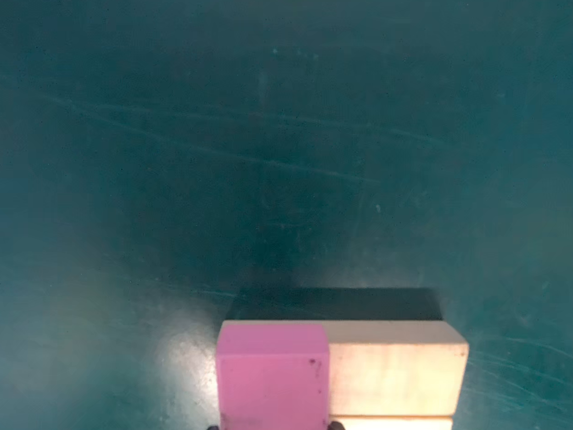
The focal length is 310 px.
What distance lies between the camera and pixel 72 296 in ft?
0.327

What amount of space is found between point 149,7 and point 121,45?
1.2 centimetres

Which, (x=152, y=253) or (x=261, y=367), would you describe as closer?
(x=261, y=367)

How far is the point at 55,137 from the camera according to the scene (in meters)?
0.091

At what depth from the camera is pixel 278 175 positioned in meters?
0.096

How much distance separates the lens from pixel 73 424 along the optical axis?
0.108m

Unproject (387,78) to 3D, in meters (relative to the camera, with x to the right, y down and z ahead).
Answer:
(0.028, -0.035, 0.092)

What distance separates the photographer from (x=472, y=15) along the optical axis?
3.56 inches

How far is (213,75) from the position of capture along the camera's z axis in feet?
0.297

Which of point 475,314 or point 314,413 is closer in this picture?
point 314,413

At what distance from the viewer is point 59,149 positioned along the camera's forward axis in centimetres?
9.2

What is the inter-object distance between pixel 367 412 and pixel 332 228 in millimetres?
55

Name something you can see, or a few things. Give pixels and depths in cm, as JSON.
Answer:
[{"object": "pink block", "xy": [273, 387], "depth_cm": 7.6}]

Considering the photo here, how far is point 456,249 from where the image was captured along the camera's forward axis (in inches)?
3.99

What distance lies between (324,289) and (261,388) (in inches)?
1.48

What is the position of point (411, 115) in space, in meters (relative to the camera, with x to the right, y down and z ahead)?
(0.035, -0.026, 0.094)

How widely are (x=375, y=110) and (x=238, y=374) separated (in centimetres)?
7.8
